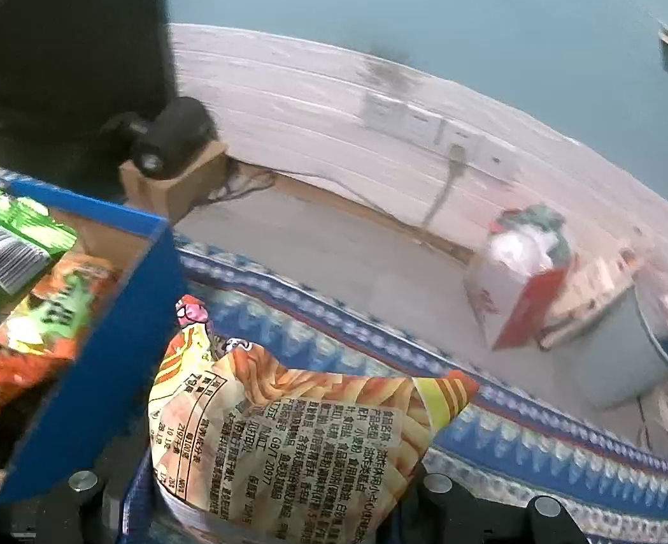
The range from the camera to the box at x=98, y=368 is 219 millimetres.
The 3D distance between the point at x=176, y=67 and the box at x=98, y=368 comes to 914 millimetres.
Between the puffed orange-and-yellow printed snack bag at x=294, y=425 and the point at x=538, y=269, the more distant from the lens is the point at x=538, y=269.
